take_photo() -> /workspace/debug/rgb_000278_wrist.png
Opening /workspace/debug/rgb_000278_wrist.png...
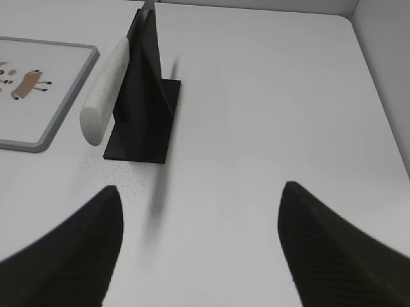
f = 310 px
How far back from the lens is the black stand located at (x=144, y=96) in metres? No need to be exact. 0.38 m.
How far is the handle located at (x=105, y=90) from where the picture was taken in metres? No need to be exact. Maybe 0.27 m.
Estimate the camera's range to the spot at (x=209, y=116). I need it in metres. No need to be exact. About 0.45 m from the camera.
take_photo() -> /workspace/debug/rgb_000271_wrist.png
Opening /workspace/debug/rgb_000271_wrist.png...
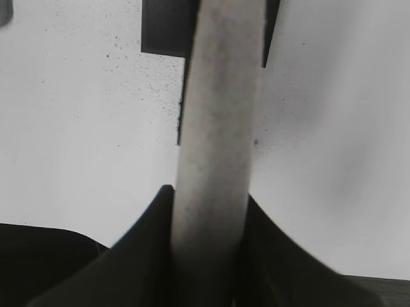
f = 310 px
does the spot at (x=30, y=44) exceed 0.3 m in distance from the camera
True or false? false
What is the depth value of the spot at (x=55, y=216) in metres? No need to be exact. About 0.26 m from the camera.
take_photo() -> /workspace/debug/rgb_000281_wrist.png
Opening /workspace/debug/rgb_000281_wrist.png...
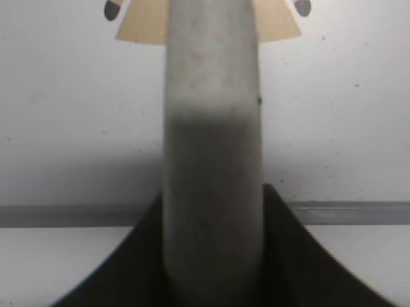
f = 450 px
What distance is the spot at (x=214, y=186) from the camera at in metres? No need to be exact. Approximately 0.09 m.
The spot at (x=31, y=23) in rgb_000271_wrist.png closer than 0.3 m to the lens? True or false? true
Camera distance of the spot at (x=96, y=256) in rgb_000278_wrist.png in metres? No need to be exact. It's roughly 0.09 m from the lens.
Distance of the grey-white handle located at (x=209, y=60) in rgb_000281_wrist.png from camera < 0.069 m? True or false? false
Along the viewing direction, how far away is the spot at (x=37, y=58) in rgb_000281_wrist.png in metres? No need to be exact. 0.16 m from the camera.
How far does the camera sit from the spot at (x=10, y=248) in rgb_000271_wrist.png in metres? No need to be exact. It's about 0.28 m away.
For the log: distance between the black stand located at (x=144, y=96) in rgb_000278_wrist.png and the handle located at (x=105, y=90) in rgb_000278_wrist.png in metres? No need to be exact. My estimate is 0.12 m.
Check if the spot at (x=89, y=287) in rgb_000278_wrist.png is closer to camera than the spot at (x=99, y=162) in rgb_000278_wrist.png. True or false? true
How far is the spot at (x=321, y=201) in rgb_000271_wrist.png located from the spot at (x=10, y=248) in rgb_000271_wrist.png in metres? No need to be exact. approx 0.27 m
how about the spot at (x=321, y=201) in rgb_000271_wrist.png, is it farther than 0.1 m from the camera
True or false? true
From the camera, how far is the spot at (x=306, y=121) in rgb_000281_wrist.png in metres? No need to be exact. The spot at (x=306, y=121) in rgb_000281_wrist.png sits about 0.15 m away.
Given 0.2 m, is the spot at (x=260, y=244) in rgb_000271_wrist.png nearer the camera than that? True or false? true
